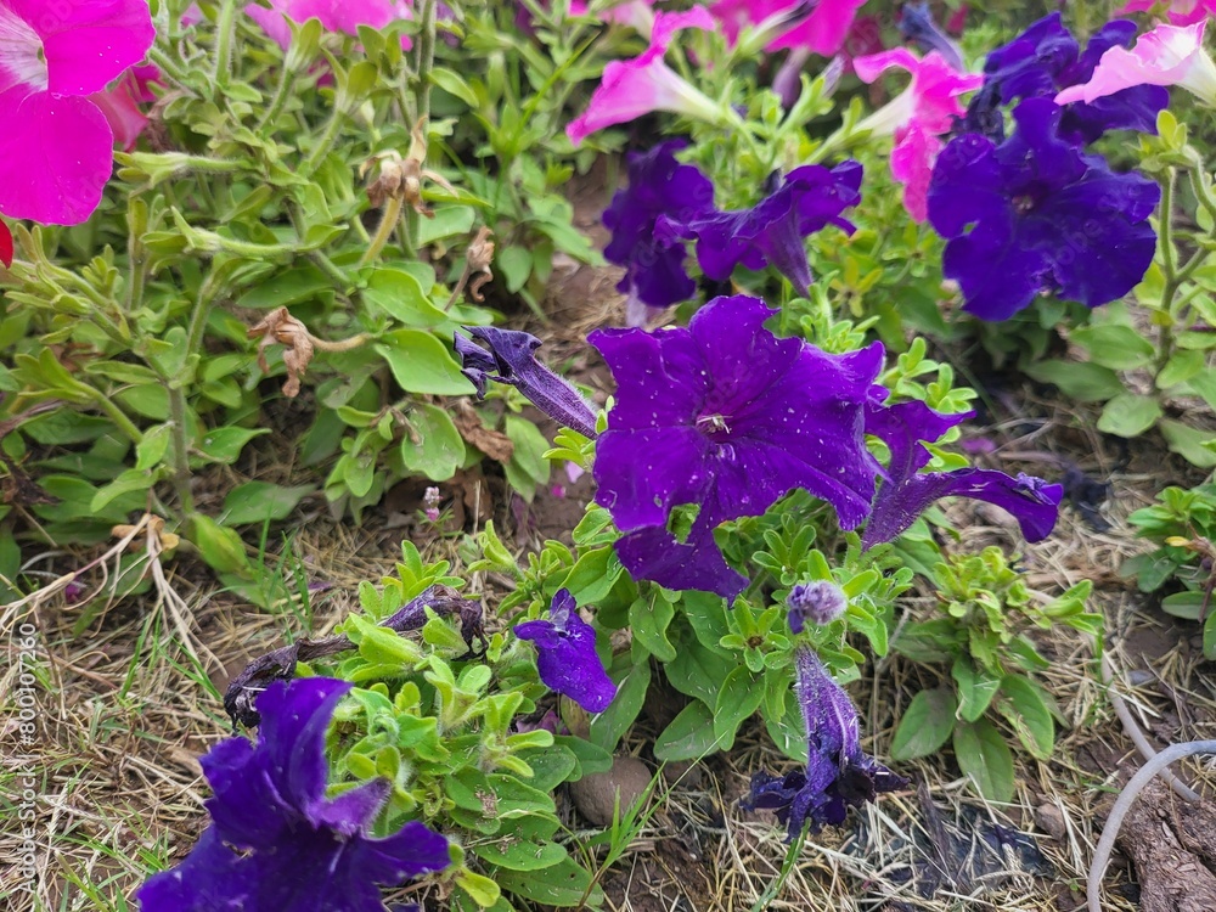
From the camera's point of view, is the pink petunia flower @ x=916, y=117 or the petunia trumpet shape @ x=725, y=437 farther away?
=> The pink petunia flower is farther.
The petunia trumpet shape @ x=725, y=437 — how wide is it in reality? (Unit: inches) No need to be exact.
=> 3 inches wide.
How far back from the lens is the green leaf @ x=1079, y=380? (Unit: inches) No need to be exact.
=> Roughly 16 inches from the viewpoint.
